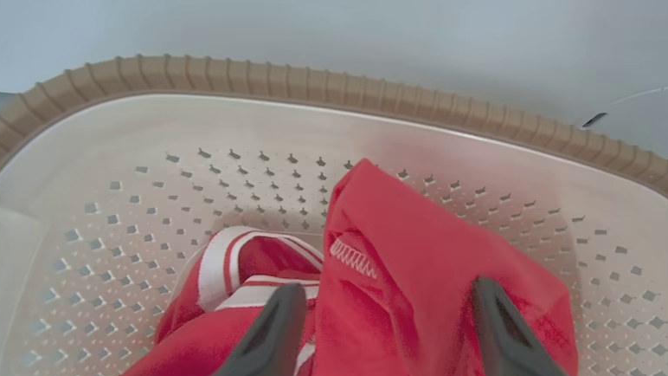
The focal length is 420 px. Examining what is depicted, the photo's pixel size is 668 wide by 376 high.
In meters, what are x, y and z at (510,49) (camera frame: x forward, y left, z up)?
(0.211, -0.089, 0.070)

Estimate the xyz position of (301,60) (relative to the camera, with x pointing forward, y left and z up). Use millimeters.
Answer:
(248, 16, 69)

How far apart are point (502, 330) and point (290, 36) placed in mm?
191

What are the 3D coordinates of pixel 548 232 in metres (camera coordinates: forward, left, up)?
(0.178, -0.097, -0.019)

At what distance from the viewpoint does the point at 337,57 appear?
0.789 feet

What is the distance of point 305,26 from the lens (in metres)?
0.220

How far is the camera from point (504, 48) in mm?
211

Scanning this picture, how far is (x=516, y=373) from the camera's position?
0.069m

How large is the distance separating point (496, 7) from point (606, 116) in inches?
5.04

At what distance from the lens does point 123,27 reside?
0.792ft

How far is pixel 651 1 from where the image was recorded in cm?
16.4

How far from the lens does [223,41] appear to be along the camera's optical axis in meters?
0.241

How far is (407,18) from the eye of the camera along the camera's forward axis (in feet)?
0.667

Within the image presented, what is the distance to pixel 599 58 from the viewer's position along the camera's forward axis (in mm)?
204

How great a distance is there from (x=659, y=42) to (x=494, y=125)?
0.111m
